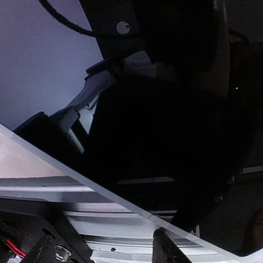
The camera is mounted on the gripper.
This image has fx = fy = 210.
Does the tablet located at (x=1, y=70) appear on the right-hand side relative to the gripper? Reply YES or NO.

NO

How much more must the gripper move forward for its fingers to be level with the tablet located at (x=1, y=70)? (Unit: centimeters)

About 0.9 centimeters, forward only.

